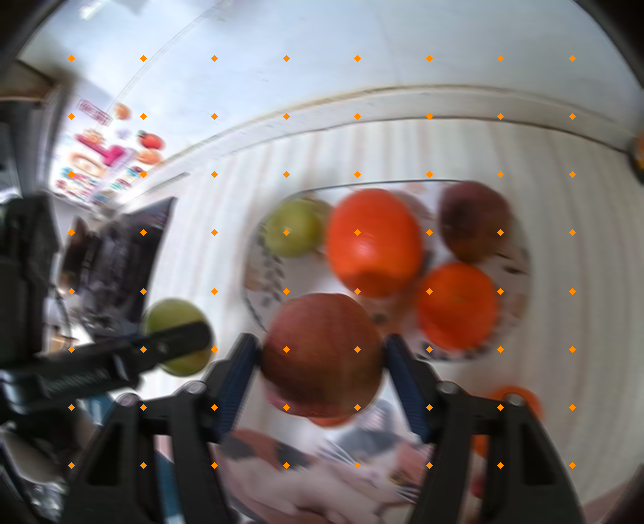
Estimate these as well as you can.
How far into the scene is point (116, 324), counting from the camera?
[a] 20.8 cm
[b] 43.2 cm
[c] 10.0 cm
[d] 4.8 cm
[b]

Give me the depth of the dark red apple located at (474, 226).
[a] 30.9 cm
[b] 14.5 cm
[b]

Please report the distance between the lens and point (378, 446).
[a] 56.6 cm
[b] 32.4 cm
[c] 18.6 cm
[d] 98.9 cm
[c]

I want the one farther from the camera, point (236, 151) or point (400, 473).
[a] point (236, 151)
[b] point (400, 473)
[a]

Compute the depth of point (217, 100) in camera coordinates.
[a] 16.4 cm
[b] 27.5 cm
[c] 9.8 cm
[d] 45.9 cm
[b]

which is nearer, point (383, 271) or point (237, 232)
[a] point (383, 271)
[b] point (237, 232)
[a]

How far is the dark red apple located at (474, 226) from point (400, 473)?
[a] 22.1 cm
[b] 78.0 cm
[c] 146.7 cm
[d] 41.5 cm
[a]

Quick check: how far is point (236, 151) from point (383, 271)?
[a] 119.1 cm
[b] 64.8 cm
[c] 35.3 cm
[c]

